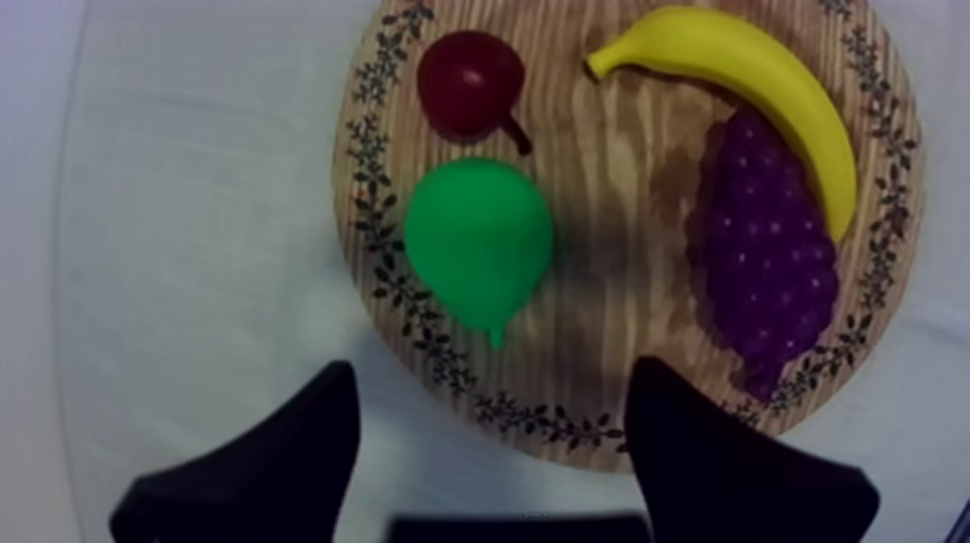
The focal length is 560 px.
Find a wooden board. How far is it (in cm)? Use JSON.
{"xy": [618, 130], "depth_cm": 27.3}
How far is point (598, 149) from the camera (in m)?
0.276
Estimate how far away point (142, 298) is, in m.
0.336
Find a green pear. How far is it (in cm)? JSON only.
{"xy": [479, 220], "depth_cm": 23.5}
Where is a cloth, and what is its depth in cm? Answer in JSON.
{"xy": [210, 309], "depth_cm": 32.9}
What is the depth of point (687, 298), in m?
0.284
